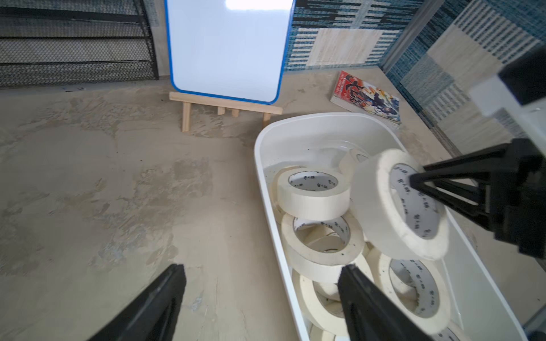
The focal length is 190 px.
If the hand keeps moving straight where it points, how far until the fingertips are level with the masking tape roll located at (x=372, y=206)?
10.1 centimetres

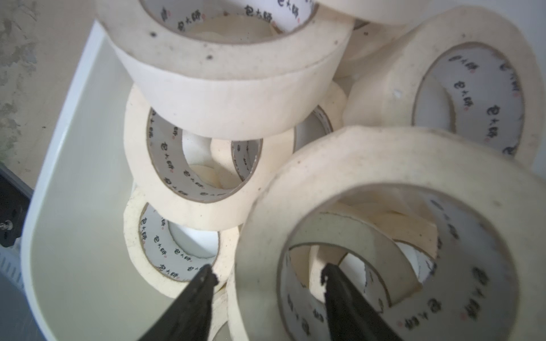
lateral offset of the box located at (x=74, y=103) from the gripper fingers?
Left 12.5 centimetres

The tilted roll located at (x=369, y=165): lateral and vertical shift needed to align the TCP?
Right 3.5 centimetres, then up 5.8 centimetres

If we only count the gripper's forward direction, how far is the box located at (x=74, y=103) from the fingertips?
6.2 centimetres

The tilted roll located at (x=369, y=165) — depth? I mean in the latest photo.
6.8 centimetres

